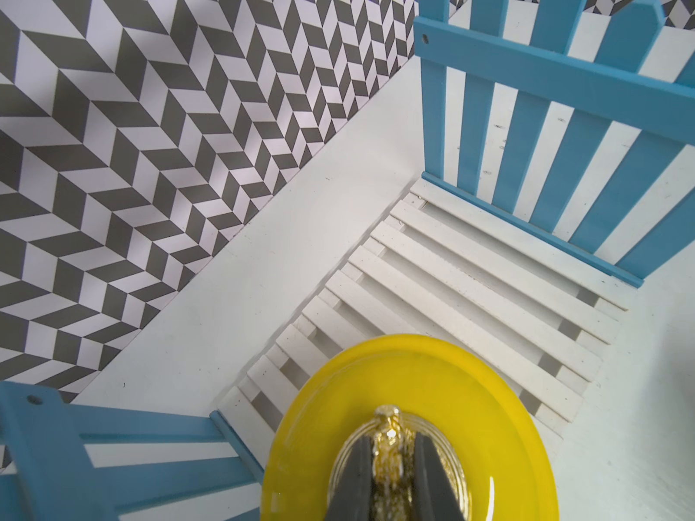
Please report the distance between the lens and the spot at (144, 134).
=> 26.8 cm
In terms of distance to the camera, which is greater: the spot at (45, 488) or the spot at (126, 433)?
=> the spot at (126, 433)
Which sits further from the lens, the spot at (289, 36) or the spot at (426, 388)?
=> the spot at (289, 36)
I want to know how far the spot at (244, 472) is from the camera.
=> 19.7 cm
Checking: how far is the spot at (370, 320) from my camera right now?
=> 24.8 cm
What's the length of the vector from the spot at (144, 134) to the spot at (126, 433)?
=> 21.8 cm
